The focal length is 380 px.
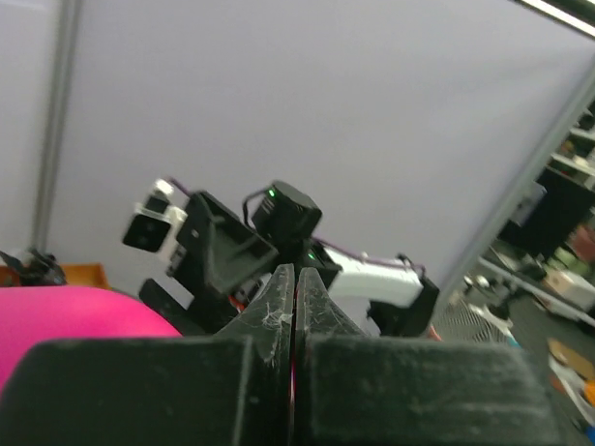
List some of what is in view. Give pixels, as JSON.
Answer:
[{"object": "glass", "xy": [56, 328]}]

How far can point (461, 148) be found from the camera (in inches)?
32.92

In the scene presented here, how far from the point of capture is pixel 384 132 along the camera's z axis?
0.831 meters

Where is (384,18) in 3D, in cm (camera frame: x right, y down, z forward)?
(17.2, -40.4, 74.7)

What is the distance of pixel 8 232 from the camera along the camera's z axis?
2.851ft

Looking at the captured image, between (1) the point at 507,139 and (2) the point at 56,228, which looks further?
(2) the point at 56,228

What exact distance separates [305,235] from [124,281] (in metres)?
0.757

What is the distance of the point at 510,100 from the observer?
2.594 ft

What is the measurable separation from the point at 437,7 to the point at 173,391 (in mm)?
872

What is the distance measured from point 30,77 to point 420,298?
85.2 centimetres

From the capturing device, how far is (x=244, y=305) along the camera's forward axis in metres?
0.376

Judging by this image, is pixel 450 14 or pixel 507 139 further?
pixel 507 139

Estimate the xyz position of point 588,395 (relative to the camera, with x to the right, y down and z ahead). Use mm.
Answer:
(1793, 1060, 2292)

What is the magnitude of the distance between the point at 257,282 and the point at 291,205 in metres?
0.100

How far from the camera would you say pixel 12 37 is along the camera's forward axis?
678 mm

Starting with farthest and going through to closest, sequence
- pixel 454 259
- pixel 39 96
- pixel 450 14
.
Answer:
pixel 454 259 → pixel 39 96 → pixel 450 14

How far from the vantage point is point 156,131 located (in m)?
0.862

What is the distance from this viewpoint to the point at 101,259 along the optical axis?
39.70 inches
